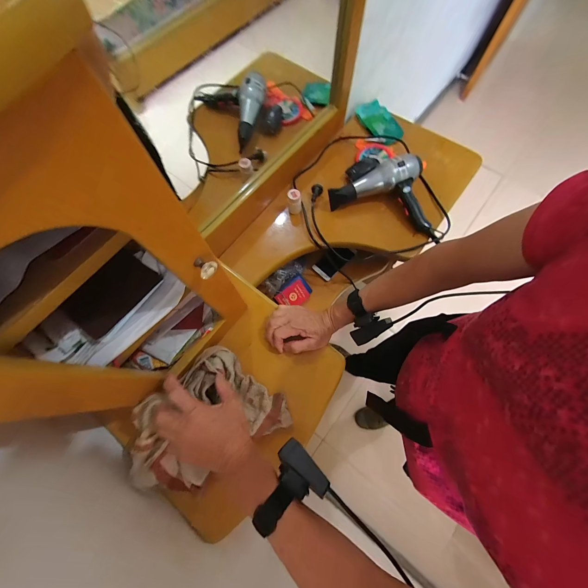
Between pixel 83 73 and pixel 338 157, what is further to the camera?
pixel 338 157

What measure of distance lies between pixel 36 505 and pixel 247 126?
2.999 ft

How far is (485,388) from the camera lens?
234mm

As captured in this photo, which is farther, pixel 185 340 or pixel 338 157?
pixel 338 157

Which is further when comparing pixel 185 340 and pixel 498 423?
pixel 185 340

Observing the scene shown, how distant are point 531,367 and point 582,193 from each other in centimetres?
15.2

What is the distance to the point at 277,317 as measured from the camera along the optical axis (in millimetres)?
489

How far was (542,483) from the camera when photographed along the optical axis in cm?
17.4

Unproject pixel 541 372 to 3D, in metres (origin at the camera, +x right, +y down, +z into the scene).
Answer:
(0.173, 0.055, 0.182)

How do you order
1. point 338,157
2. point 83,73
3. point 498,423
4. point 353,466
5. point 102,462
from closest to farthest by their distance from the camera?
point 83,73
point 498,423
point 102,462
point 338,157
point 353,466

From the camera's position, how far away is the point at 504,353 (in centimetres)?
21.8

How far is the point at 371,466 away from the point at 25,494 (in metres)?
1.157

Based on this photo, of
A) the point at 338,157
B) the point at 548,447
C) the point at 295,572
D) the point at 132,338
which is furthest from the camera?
the point at 338,157

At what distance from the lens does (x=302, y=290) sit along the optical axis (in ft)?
2.517

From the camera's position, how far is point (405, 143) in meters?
0.764

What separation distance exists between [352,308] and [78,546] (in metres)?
0.463

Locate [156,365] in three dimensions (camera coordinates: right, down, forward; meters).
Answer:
(-0.240, 0.125, 0.455)

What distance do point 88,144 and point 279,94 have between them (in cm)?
93.7

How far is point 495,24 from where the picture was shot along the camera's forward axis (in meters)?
1.563

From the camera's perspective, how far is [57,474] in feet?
1.099

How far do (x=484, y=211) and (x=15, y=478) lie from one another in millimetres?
2233

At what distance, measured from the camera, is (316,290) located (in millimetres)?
794

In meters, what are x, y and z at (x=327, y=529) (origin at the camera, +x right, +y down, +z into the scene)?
(0.038, 0.268, 0.296)
